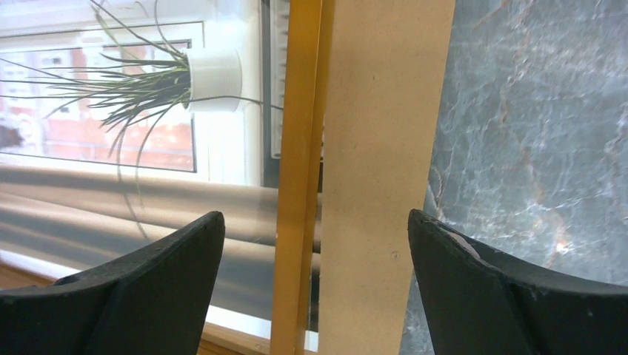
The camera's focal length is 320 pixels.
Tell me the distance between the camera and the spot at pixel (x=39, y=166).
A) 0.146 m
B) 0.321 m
B) 0.321 m

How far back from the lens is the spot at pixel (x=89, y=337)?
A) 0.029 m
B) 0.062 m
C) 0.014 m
B) 0.062 m

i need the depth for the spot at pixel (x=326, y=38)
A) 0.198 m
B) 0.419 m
A) 0.198 m

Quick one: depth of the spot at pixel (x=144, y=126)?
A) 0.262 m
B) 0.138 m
A) 0.262 m

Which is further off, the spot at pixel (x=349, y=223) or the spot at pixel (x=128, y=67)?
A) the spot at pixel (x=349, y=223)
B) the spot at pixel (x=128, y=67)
B) the spot at pixel (x=128, y=67)

